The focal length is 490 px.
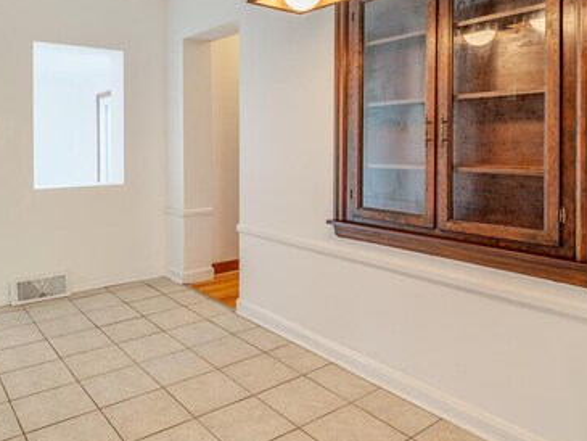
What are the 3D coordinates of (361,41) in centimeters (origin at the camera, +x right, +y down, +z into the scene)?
(34, -95, 262)

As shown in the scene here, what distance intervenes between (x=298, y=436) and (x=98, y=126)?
18.6 feet

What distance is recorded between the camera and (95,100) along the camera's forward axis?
261 inches

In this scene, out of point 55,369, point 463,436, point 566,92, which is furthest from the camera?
point 55,369

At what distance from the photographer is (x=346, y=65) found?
2.69 metres

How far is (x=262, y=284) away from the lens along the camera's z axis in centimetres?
349

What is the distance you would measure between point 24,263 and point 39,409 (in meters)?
1.89

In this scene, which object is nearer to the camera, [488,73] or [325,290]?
[488,73]

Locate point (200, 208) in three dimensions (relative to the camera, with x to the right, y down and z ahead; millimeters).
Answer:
(-877, -114, 4480)

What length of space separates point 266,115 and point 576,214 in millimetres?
1974

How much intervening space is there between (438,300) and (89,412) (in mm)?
1743

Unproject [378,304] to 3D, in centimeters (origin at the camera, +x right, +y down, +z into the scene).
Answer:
(44, 44, 271)

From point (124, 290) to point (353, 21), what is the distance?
290 cm

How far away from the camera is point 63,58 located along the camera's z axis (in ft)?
17.3

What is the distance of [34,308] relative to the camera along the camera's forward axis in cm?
370

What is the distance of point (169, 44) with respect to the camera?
4395mm

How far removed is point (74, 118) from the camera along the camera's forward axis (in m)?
6.62

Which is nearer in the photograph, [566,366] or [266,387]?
[566,366]

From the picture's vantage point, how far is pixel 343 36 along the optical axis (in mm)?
2681

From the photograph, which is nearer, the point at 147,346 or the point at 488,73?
the point at 488,73

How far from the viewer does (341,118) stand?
8.99ft

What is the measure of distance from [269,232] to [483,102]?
163cm

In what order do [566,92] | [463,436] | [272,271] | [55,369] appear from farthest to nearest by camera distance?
[272,271] → [55,369] → [463,436] → [566,92]
